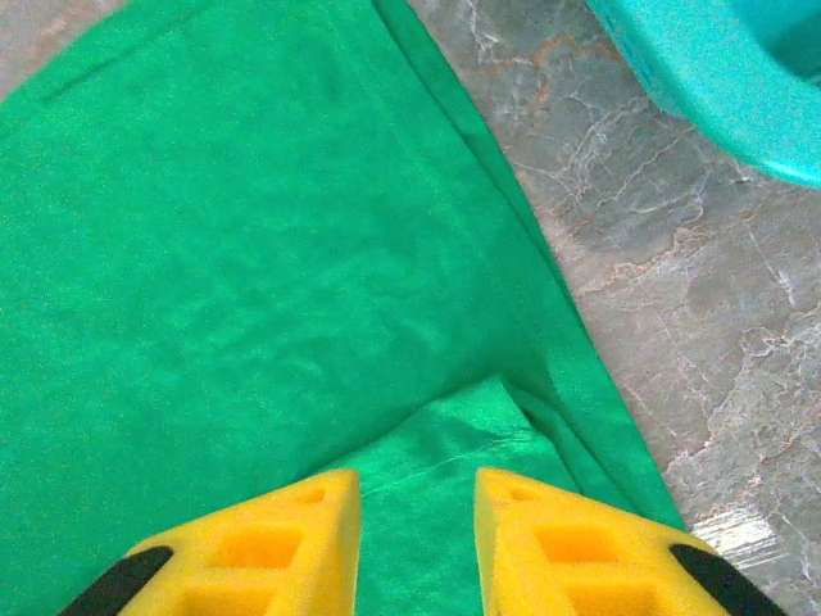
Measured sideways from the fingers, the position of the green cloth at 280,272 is 6cm left.
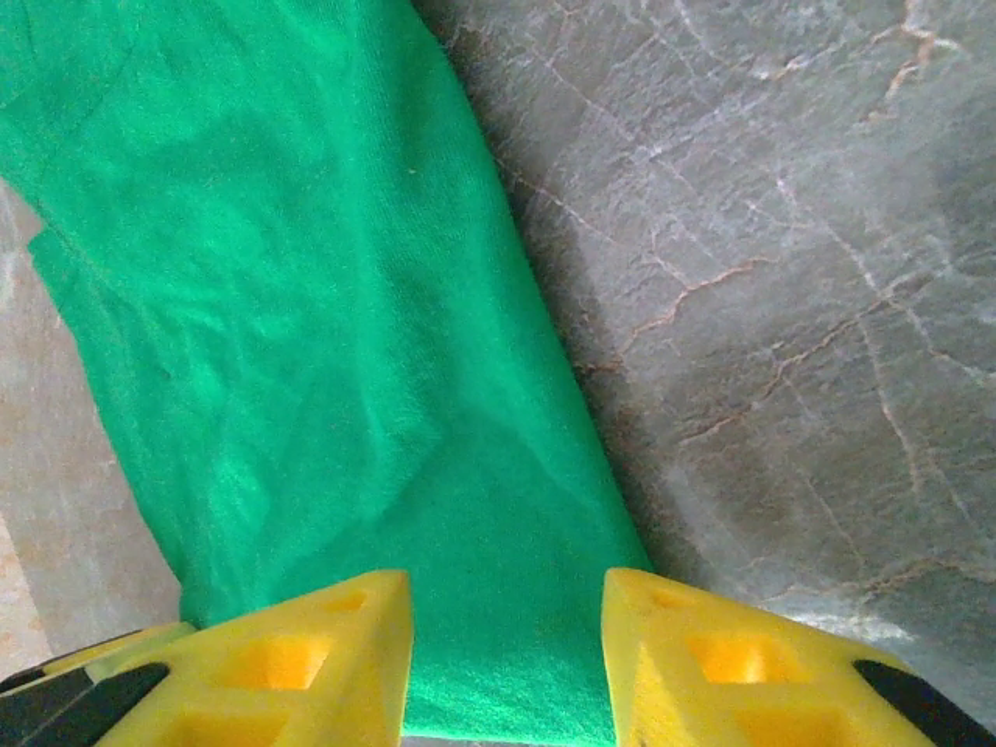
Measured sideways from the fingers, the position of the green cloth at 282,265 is 6cm left.
